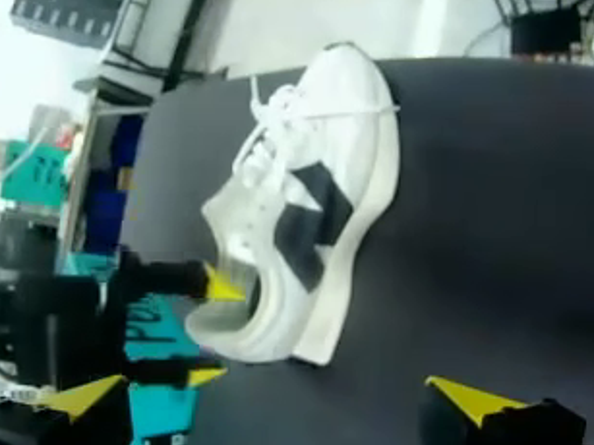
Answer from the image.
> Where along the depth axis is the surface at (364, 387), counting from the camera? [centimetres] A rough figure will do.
about 32 cm
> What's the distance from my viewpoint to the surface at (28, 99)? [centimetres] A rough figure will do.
about 244 cm
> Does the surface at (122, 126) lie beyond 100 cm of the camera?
yep
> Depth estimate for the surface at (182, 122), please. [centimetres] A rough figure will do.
about 76 cm
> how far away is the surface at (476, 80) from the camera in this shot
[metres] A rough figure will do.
about 0.28 m
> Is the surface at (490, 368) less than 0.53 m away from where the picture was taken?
yep
